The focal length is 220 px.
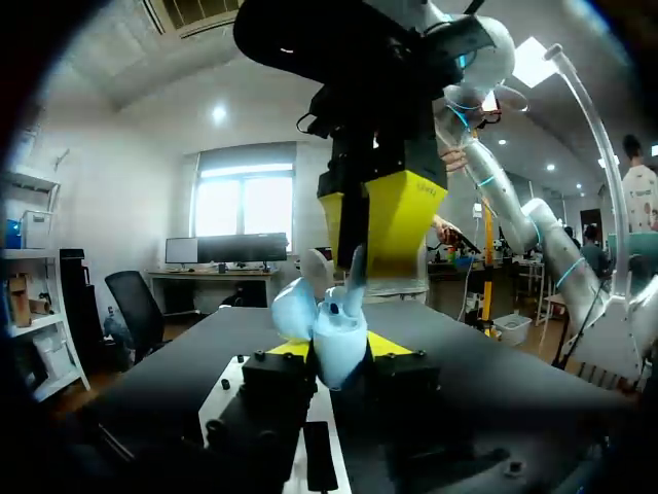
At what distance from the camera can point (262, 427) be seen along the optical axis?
0.148 feet

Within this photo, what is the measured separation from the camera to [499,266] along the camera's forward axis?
1595 mm

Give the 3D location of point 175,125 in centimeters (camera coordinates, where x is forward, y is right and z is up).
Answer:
(172.4, -199.1, 154.2)

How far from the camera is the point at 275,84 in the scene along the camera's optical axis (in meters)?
1.60

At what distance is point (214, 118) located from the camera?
187.6 cm

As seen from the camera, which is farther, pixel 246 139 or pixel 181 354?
pixel 246 139

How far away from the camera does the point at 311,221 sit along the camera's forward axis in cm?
271.6

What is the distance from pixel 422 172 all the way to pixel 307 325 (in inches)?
3.13

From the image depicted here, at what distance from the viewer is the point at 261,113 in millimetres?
2006

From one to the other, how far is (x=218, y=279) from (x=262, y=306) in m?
0.53

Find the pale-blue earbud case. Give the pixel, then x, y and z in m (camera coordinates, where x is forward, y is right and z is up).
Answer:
[337, 327], at (0.089, 0.000, -0.033)

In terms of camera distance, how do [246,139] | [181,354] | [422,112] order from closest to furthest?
[422,112]
[181,354]
[246,139]

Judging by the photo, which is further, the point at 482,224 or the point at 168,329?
the point at 482,224

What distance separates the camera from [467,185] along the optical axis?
9.114 ft

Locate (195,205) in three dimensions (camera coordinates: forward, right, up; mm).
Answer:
(2541, -2027, 658)

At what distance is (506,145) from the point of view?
2.26 metres

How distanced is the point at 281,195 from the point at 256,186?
0.38m

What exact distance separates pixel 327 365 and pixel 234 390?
227 mm
